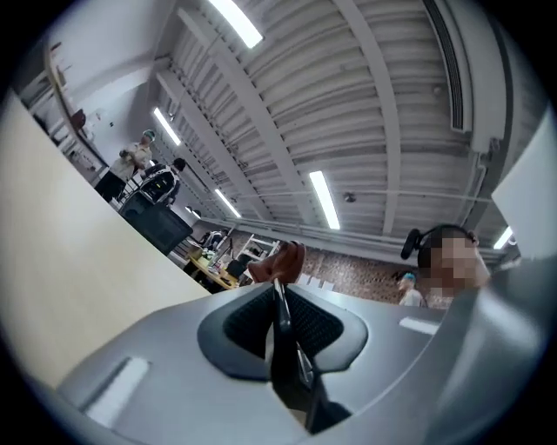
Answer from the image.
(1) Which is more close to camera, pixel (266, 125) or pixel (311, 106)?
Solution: pixel (311, 106)
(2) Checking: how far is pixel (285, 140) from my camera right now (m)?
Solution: About 2.18 m.
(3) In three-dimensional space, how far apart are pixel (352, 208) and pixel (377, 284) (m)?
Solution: About 1.66 m apart.
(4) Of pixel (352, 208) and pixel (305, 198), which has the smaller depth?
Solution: The nearer one is pixel (352, 208).
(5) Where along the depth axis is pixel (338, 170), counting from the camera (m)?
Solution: Its depth is about 2.15 m.
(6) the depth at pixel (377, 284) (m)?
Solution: The camera is 2.06 m from pixel (377, 284).
